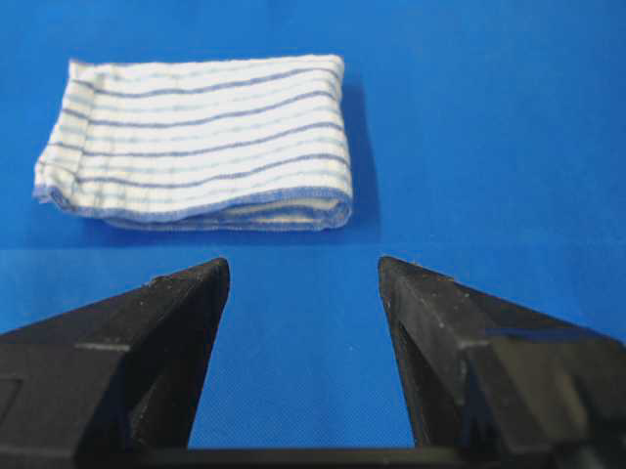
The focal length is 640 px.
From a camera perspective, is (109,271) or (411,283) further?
(109,271)

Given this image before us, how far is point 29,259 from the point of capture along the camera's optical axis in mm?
348

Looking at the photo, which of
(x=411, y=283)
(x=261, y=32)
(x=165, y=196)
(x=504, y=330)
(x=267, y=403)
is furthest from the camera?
(x=261, y=32)

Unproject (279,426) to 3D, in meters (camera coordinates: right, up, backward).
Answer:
(-0.013, -0.083, -0.289)

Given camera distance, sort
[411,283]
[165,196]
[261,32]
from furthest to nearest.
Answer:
[261,32]
[165,196]
[411,283]

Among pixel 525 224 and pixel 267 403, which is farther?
pixel 525 224

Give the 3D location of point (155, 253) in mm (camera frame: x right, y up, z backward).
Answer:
(-85, -5, -350)

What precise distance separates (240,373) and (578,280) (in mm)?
185

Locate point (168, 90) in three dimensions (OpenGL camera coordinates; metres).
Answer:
(-0.091, 0.100, -0.413)

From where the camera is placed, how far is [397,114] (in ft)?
1.38

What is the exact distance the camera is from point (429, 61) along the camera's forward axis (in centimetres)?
45.7

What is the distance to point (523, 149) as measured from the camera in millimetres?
401

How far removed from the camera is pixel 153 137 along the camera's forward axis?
0.39m

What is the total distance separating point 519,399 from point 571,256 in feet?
0.97

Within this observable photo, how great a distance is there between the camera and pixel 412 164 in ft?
1.29

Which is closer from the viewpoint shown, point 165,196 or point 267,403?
point 267,403

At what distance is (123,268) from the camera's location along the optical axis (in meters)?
0.34

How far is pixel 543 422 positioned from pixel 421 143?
34.4 cm

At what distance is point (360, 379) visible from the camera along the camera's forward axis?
30.3 centimetres

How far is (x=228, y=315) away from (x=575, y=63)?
1.030 feet

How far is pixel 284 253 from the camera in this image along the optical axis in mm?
350

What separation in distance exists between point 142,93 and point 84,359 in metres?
0.36

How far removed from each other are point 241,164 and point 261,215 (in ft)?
0.12
